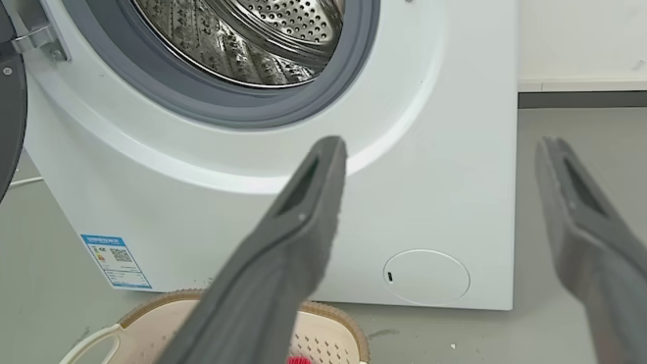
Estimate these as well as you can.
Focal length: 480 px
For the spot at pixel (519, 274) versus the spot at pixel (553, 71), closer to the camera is the spot at pixel (519, 274).
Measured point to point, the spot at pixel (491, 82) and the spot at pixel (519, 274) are 16 inches apart.
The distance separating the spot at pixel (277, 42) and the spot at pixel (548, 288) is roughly 25 inches.
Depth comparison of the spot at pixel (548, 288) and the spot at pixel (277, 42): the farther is the spot at pixel (277, 42).
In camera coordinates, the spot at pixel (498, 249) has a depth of 23 inches.
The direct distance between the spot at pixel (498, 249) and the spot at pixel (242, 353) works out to 22 inches.
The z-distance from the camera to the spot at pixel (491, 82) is 17 inches.
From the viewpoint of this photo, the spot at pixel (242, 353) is 3 inches away.
